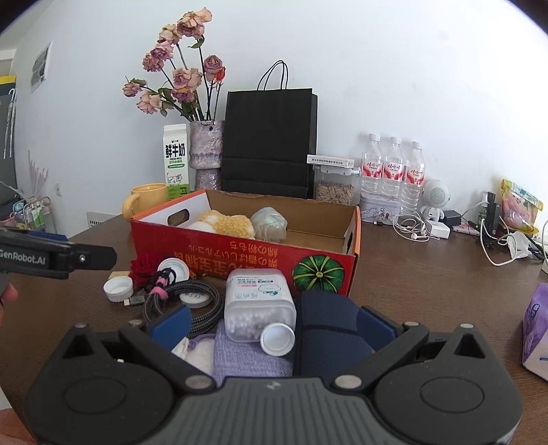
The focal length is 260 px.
The plastic bottle seen at [413, 181] and the white pill bottle seen at [257, 300] are 23 in apart.
Checking the white pill bottle seen at [257, 300] against the plastic bottle seen at [413, 181], the one with less depth is the white pill bottle.
